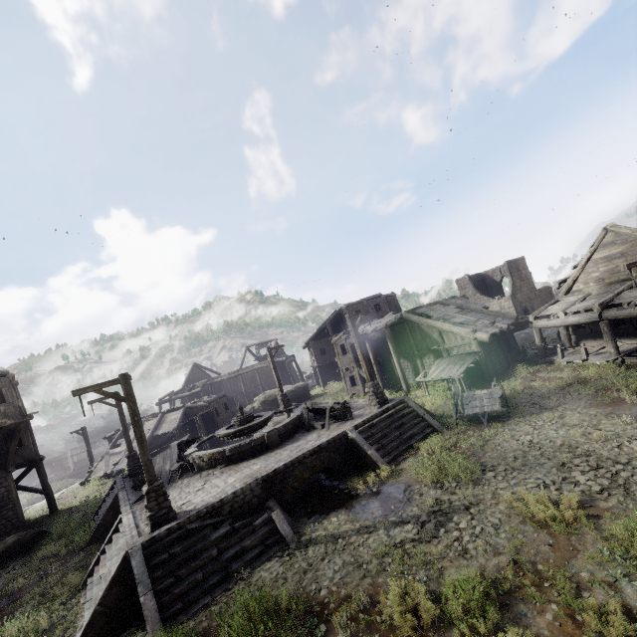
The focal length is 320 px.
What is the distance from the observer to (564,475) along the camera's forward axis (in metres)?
8.48

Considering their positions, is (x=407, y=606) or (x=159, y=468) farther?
(x=159, y=468)

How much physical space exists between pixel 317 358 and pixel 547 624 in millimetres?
35337

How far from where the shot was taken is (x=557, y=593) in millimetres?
5418

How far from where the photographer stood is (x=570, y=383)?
14.9 meters

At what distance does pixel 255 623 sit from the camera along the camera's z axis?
639 cm

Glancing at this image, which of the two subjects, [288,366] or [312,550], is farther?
[288,366]

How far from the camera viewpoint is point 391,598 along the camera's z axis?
6.19 metres

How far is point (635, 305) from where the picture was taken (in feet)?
46.5

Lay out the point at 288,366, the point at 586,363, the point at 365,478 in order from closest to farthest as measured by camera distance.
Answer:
the point at 365,478, the point at 586,363, the point at 288,366

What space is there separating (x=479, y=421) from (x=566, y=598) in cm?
894

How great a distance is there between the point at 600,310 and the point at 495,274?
29389 millimetres

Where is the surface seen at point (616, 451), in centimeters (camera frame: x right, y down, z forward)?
(822, 366, 878)

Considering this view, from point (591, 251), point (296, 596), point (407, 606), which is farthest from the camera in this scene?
point (591, 251)

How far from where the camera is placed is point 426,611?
5.83m

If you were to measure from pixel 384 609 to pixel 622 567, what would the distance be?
4.26 metres

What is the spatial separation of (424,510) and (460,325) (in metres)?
15.3

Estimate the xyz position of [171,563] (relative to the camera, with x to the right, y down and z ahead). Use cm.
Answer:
(-393, 656, 852)

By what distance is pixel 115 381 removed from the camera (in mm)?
10070

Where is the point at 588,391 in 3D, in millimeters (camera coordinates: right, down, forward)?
(11129, 3013, 13117)

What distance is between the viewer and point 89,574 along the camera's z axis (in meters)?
10.7

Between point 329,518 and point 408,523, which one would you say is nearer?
point 408,523

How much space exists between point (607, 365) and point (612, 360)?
50 centimetres
